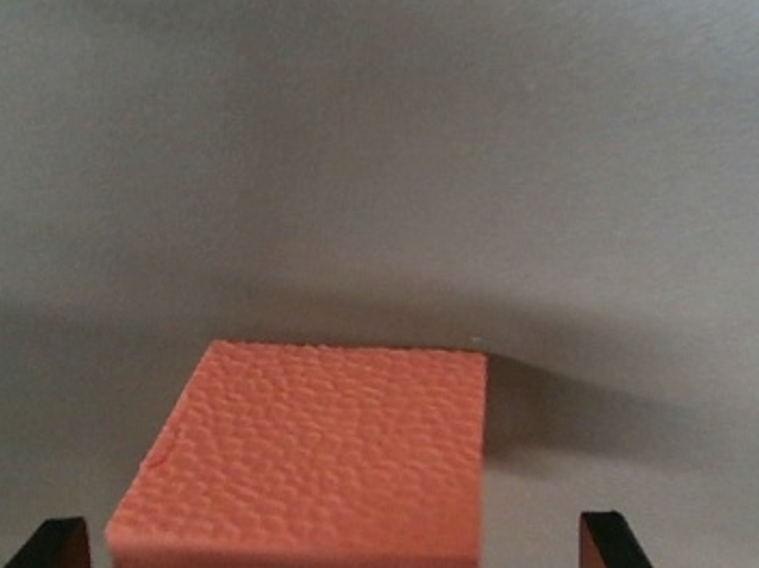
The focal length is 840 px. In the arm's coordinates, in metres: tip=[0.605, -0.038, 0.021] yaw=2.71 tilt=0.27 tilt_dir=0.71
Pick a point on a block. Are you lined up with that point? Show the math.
Block: pixel (293, 530)
Going straight down, the gripper lands at: (337, 534)
Offset right in the picture: about -0.002 m
Offset up in the picture: about 0.026 m
Picture right, in the arm's axes = (cos(yaw), sin(yaw)) = (cos(2.71), sin(2.71)) = (-0.908, 0.418)
Picture up, in the arm's axes = (-sin(yaw), cos(yaw)) = (-0.418, -0.908)
Move = offset right * picture right + offset up * picture up = -0.002 * (-0.908, 0.418) + 0.026 * (-0.418, -0.908) = (-0.009, -0.024) m
Goal = tip + move = (0.605, -0.038) + (-0.009, -0.024) = (0.596, -0.062) m
Distance to move = sqrt((-0.009)^2 + (-0.024)^2) = 0.026 m
Lined up (within 0.02 m)? 0.026 >= 0.02, so no
